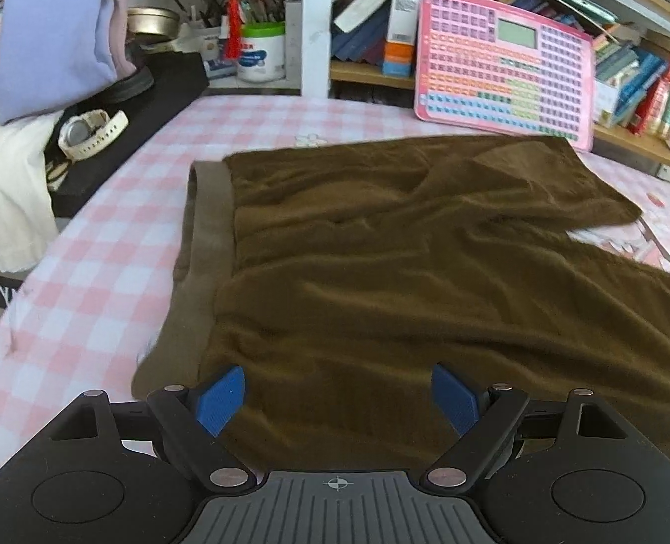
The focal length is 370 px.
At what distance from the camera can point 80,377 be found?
0.626 ft

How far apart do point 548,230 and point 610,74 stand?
0.467 metres

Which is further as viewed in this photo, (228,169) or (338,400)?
(228,169)

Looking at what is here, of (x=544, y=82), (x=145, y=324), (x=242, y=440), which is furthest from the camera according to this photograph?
(x=544, y=82)

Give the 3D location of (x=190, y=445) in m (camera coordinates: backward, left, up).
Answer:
(-0.068, 0.030, -0.036)

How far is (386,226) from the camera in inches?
10.52

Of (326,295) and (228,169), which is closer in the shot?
(326,295)

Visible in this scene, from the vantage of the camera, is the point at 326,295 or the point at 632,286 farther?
the point at 632,286

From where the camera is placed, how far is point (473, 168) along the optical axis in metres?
0.312

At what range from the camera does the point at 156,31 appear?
47.2 cm

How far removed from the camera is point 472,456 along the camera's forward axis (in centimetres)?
6.4

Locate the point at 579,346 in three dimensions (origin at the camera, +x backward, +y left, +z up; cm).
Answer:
(-20.2, -16.1, -4.9)

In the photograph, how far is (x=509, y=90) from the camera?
45.4 centimetres

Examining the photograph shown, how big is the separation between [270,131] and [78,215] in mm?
246

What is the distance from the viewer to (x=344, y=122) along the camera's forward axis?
453 millimetres

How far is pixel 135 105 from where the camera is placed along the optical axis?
1.296ft

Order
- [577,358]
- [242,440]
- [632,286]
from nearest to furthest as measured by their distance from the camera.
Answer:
[242,440], [577,358], [632,286]

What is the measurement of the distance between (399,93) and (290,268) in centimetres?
46.4

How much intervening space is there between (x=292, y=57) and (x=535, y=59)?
38.9 centimetres

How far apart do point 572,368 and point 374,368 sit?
0.440 ft

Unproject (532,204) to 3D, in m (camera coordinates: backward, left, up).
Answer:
(-0.291, -0.175, 0.061)

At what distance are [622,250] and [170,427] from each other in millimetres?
424

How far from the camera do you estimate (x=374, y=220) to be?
0.270 meters
